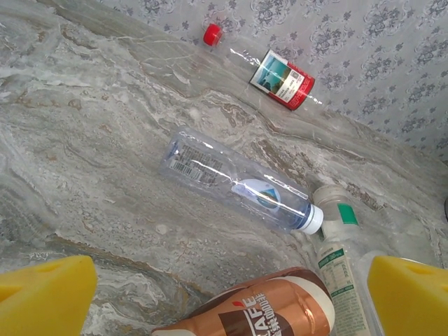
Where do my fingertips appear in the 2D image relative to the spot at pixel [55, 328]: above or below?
Above.

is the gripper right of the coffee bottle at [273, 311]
No.

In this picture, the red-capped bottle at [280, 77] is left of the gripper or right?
right

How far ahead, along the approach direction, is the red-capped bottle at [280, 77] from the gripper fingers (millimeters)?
382

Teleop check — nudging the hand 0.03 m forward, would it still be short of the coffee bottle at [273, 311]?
Yes.

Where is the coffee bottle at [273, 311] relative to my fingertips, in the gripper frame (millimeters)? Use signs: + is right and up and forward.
31, -105, 64

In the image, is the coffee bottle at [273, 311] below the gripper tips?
Yes.

